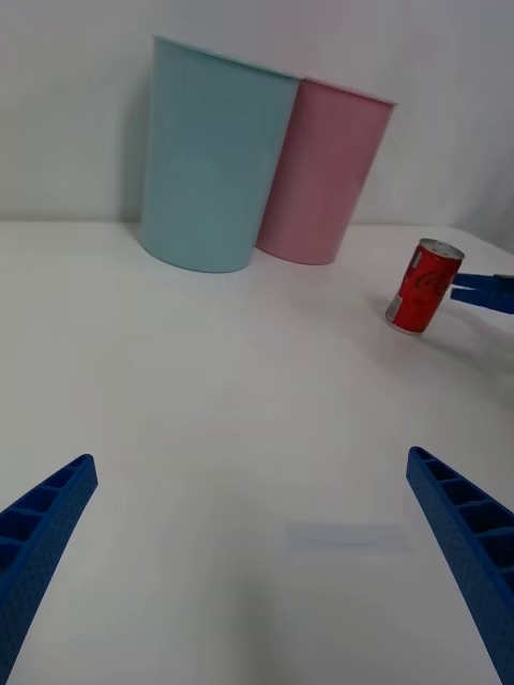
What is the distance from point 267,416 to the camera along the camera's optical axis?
0.383m

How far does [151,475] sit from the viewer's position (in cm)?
30.9

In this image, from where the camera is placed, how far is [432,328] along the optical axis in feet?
1.960

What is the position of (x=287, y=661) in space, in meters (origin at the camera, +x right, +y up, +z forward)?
(0.018, -0.174, 0.228)

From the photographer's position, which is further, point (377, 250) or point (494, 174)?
point (494, 174)

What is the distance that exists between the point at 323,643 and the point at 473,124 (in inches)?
38.02

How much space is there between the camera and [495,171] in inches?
37.64

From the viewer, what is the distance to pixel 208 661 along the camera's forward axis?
0.221m

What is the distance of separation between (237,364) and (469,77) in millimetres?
757

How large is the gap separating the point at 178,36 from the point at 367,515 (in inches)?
24.37

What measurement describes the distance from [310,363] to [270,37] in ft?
1.602

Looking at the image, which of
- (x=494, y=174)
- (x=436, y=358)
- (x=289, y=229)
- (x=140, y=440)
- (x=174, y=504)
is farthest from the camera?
(x=494, y=174)

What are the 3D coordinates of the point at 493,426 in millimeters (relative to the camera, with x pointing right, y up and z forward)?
(250, -86, 439)

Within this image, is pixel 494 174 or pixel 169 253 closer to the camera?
pixel 169 253

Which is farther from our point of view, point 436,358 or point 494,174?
point 494,174

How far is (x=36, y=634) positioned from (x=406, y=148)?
35.47 inches

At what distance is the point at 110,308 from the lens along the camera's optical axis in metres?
0.475

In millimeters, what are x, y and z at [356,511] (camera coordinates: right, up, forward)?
(76, -127, 319)

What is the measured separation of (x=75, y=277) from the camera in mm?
515

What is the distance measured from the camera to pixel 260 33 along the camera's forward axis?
1.960 feet

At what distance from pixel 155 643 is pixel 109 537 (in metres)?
0.069

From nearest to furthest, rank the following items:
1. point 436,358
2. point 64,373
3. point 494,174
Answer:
point 64,373 → point 436,358 → point 494,174

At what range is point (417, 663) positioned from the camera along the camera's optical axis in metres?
0.241
